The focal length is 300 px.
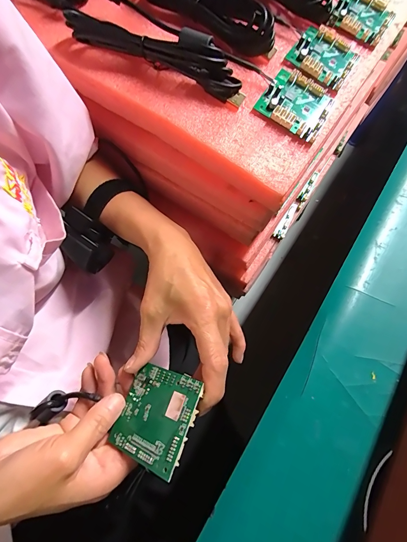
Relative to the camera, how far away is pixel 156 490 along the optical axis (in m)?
0.328

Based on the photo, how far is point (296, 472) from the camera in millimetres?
170

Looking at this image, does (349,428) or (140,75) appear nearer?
(349,428)

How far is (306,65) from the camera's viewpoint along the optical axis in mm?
268

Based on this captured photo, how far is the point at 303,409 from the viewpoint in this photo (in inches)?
7.17

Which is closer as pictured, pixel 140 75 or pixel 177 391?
pixel 177 391

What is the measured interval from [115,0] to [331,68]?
20.8 cm

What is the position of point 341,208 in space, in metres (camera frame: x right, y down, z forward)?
(0.547, -0.251, 1.184)

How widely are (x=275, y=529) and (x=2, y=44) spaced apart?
298 mm

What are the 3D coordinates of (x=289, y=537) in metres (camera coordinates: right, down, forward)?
(0.045, 0.137, 0.159)

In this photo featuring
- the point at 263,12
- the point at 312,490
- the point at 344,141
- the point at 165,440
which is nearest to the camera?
the point at 312,490

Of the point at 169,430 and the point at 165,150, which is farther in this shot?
the point at 165,150

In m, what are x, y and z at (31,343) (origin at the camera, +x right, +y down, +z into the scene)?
(-0.155, 0.065, 0.281)

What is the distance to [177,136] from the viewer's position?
0.252 m

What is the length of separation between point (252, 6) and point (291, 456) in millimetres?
352

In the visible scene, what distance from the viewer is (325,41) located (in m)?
0.288

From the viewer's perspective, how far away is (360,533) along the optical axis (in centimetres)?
15.4

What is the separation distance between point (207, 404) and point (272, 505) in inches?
2.49

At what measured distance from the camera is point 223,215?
0.986ft

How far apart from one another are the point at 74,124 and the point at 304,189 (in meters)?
0.301

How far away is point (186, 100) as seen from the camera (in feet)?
0.826

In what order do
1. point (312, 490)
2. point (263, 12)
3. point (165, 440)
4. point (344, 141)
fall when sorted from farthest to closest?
point (344, 141), point (263, 12), point (165, 440), point (312, 490)

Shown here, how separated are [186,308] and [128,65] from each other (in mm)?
224
